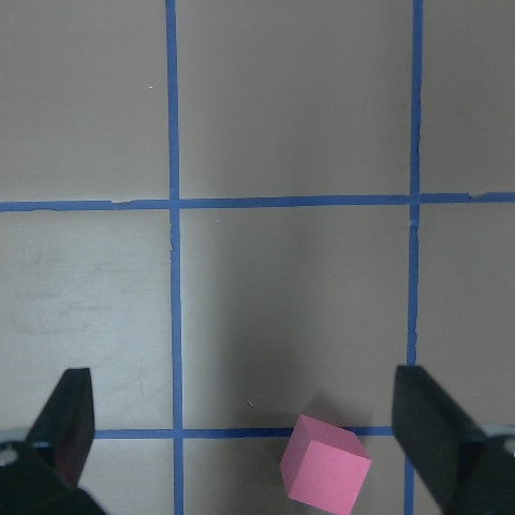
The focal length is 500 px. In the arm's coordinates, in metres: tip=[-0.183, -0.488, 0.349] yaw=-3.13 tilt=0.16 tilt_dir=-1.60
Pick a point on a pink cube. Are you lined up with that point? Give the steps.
Pink cube: pixel (324, 464)
Where the gripper would land: (223, 278)
Offset right in the picture ~ 0.089 m
Offset up in the picture ~ -0.167 m
Picture right, in the arm's axes = (cos(yaw), sin(yaw)) = (cos(-3.13), sin(-3.13)) = (-1.000, -0.012)
Picture up, in the arm's axes = (-sin(yaw), cos(yaw)) = (0.012, -1.000)
Move = offset right * picture right + offset up * picture up = 0.089 * (-1.000, -0.012) + (-0.167) * (0.012, -1.000) = (-0.091, 0.166) m
Target = tip + move = (-0.183, -0.488) + (-0.091, 0.166) = (-0.274, -0.322) m
Distance to move = sqrt((-0.091)**2 + 0.166**2) = 0.189 m
Lined up (within 0.02 m)? 0.189 >= 0.02, so no
